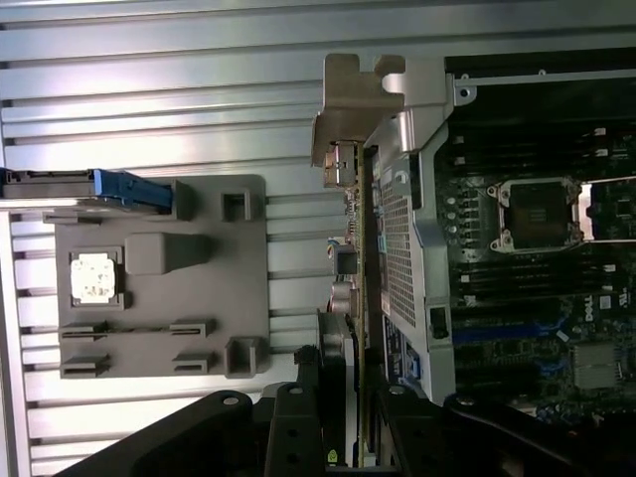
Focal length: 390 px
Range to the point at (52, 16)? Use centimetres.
The depth is 40.9 centimetres.
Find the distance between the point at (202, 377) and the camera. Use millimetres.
That's 417 millimetres.
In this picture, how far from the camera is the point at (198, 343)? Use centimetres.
It's 40.8 centimetres away.
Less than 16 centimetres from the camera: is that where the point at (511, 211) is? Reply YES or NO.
NO.
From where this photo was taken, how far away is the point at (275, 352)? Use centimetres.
Estimated at 41.7 centimetres.
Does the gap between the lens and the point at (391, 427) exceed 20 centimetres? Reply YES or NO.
NO.
